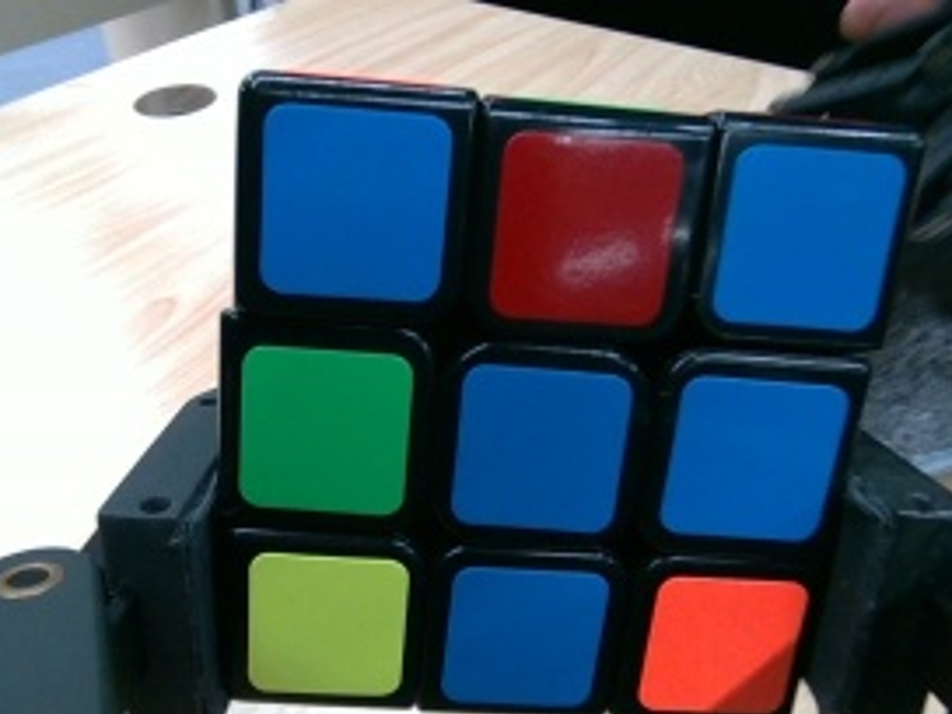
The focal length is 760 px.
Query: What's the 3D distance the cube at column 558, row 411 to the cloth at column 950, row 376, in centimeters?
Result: 23
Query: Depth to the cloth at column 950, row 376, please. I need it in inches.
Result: 9
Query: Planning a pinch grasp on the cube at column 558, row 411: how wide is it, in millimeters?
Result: 17
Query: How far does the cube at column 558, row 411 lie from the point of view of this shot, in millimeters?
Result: 76
